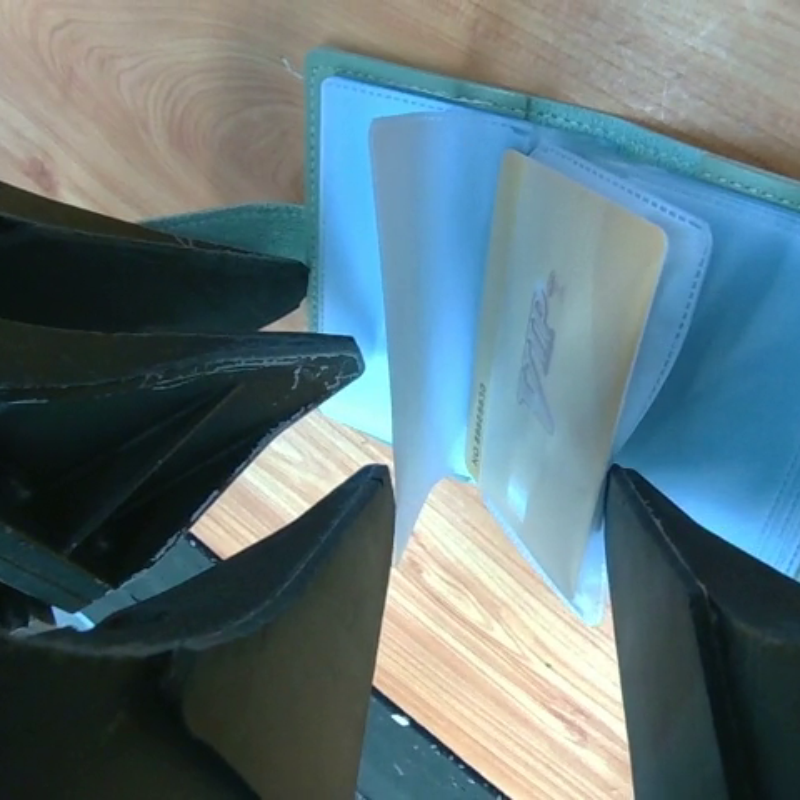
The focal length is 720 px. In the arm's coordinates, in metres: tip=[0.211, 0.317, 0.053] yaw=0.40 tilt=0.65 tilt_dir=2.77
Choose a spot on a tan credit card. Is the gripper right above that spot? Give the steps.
Tan credit card: pixel (574, 249)
Where the gripper would land: (517, 437)
Gap right in the picture ≈ 0.014 m
Gap up in the picture ≈ 0.046 m
Picture right, in the arm's axes = (cos(yaw), sin(yaw)) = (cos(0.40), sin(0.40)) = (0.921, 0.389)
Picture up, in the arm's axes = (-sin(yaw), cos(yaw)) = (-0.389, 0.921)
Move = gap right · picture right + gap up · picture up = 0.014 · (0.921, 0.389) + 0.046 · (-0.389, 0.921) = (-0.005, 0.048) m
Target = tip + move = (0.211, 0.317) + (-0.005, 0.048) = (0.206, 0.365) m
Distance to move = √((-0.005)² + 0.048²) = 0.048 m
Lined up (within 0.02 m)? 0.048 ≥ 0.02, so no
